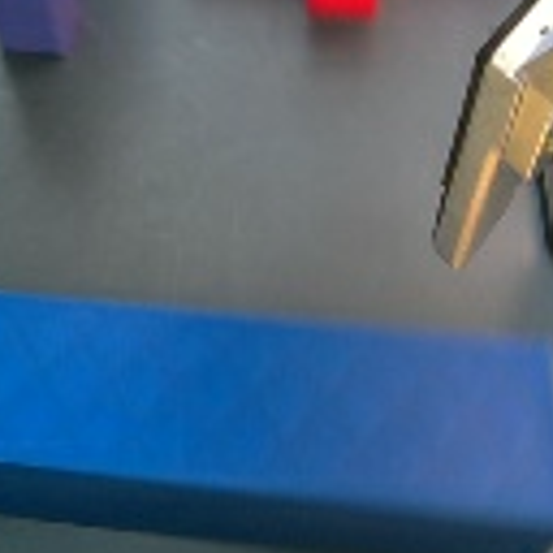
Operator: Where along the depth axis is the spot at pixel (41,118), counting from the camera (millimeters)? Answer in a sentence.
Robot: The spot at pixel (41,118) has a depth from the camera of 268 millimeters.
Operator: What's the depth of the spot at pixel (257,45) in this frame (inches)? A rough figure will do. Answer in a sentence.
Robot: Measured from the camera, the spot at pixel (257,45) is 11 inches away.
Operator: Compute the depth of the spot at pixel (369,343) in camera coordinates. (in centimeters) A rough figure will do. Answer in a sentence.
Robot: Along the camera's viewing axis, the spot at pixel (369,343) is 19 centimeters out.
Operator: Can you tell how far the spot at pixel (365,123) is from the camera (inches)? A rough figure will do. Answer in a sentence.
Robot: The estimated depth of the spot at pixel (365,123) from the camera is 10 inches.
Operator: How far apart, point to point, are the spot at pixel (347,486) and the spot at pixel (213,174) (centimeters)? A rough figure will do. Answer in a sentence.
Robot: Between the spot at pixel (347,486) and the spot at pixel (213,174), the distance is 12 centimeters.
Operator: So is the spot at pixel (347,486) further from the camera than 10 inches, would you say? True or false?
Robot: False.
